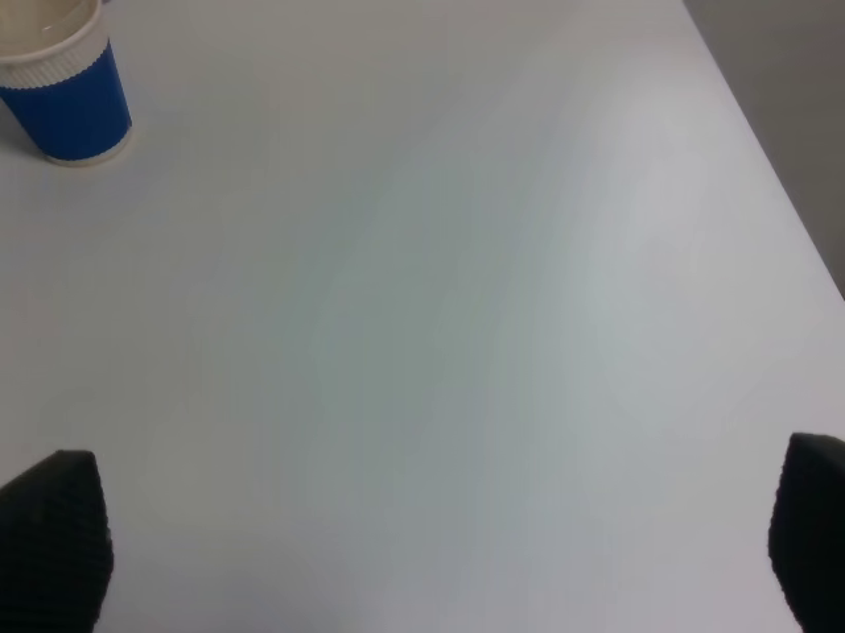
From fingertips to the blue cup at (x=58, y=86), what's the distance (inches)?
15.5
